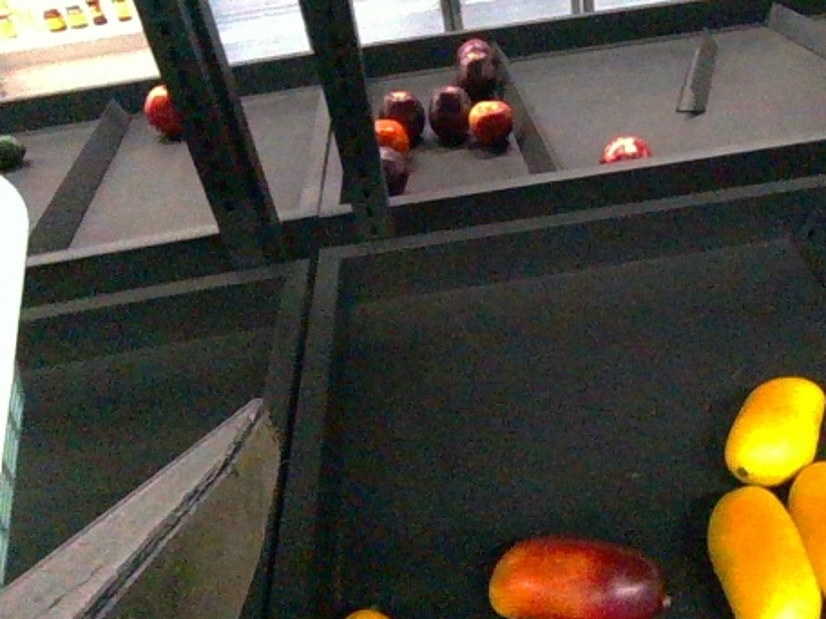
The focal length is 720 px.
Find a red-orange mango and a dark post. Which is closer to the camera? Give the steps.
Red-orange mango: pixel (576, 585), depth: about 49.3 cm
Dark post: pixel (323, 9), depth: about 73.0 cm
Comparison: 49.3 < 73.0
Answer: red-orange mango
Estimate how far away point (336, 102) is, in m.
0.785
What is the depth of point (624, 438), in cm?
64.8
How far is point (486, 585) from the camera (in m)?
0.540
